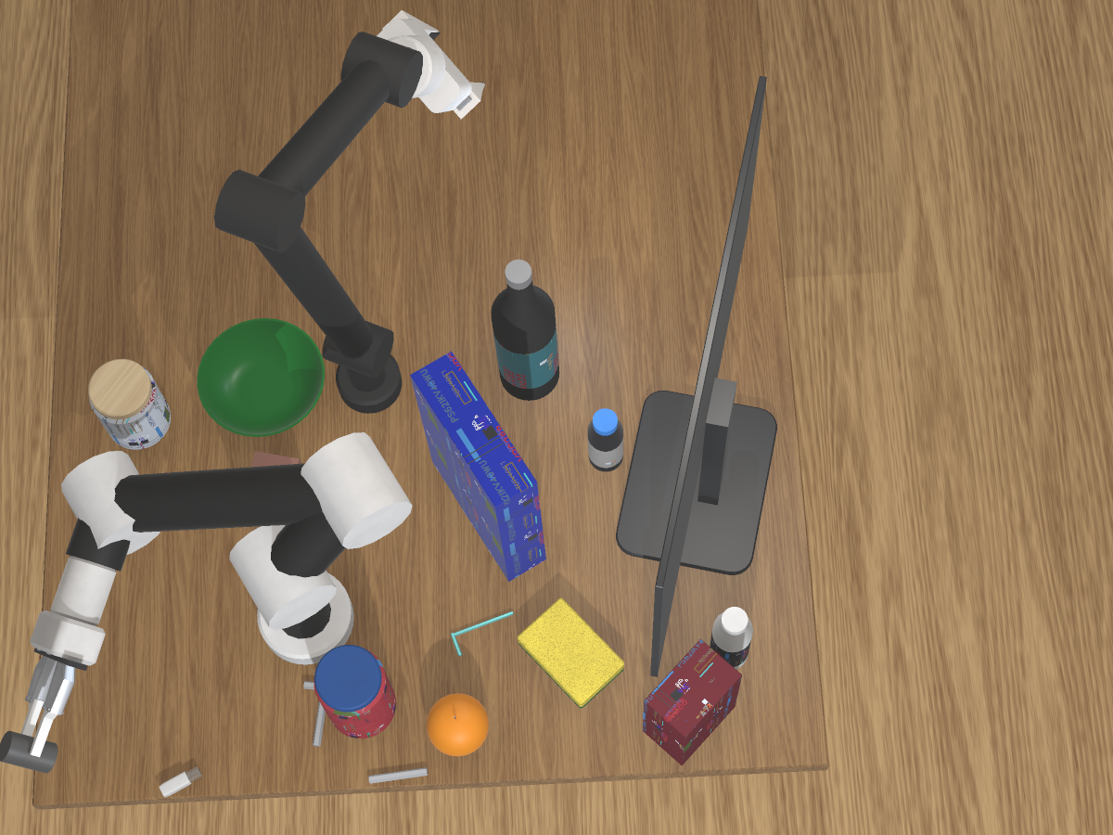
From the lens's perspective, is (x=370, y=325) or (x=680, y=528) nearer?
(x=680, y=528)

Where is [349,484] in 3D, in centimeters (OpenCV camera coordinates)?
(-22.0, 7.1, 216.6)

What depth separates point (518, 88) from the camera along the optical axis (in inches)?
107.72

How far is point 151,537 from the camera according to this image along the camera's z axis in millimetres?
2385

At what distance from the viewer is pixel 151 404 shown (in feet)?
8.148

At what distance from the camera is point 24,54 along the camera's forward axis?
382.2 centimetres

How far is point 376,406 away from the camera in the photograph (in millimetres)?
2552

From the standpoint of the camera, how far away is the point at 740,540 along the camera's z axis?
2488 millimetres

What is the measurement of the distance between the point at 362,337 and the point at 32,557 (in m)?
1.308

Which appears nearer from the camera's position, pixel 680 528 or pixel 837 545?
pixel 680 528

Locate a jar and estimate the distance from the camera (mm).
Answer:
(129, 404), 2464 mm

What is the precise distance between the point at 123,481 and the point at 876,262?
1.700 m

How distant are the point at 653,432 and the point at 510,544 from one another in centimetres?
28.0

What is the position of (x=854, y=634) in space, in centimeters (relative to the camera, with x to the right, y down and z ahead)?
(49.3, 35.8, 337.2)

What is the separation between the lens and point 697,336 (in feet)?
8.524

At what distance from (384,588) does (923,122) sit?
1.679 m

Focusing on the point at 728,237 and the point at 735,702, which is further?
the point at 735,702

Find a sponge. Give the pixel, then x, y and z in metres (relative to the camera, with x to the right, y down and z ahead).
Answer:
(570, 652), at (0.017, 0.280, 2.427)

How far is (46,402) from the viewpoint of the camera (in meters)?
3.566
